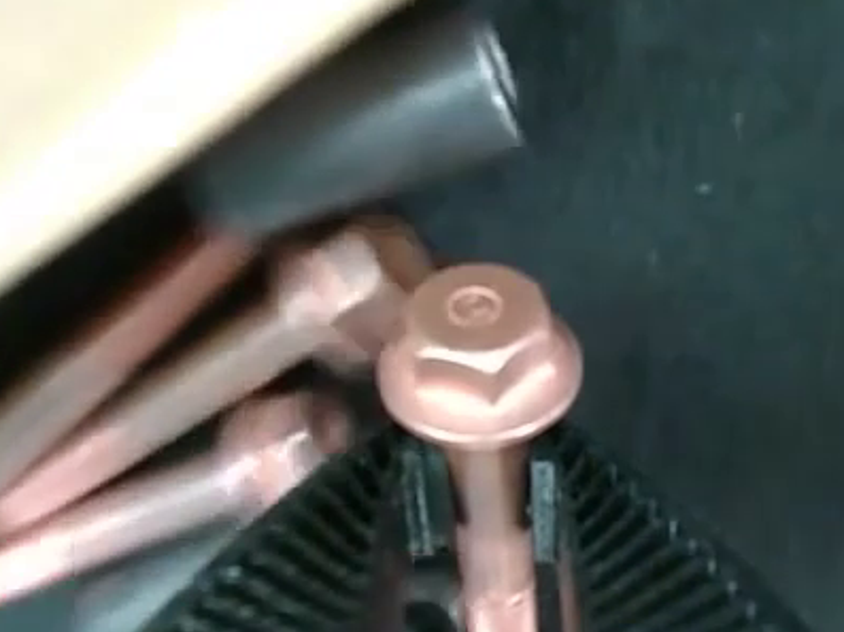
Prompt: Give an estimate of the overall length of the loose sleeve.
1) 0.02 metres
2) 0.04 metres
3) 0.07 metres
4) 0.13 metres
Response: 2

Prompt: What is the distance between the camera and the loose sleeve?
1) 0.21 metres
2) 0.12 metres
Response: 2

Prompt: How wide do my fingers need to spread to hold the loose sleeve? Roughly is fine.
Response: 0.02 metres

